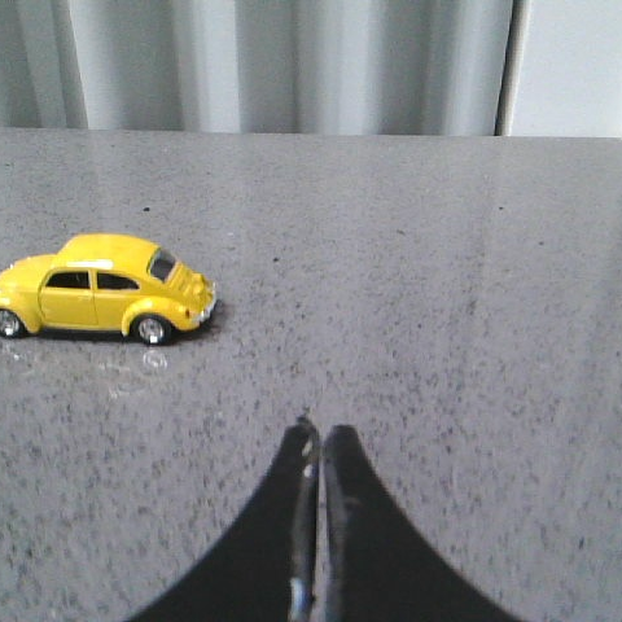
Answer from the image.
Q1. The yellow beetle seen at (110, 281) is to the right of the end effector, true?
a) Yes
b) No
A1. b)

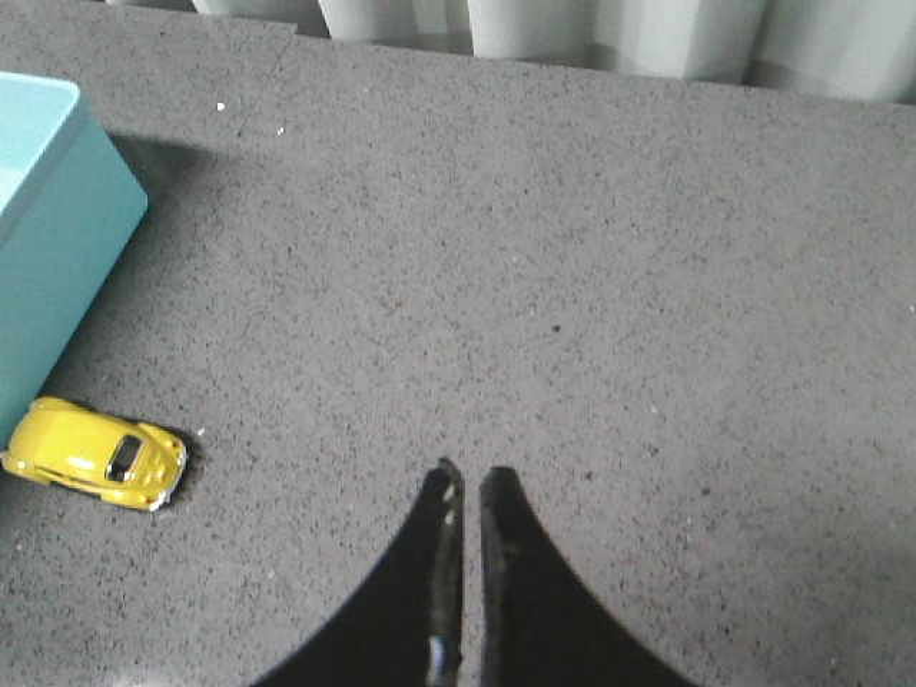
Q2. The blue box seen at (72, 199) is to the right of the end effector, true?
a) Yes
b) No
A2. b)

